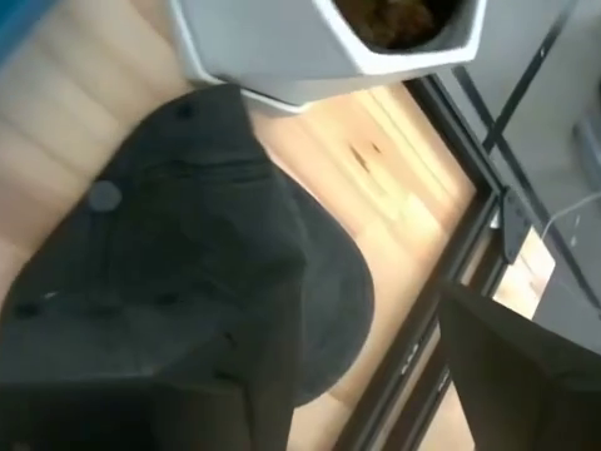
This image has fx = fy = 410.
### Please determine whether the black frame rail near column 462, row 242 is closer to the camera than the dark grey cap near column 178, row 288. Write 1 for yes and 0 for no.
0

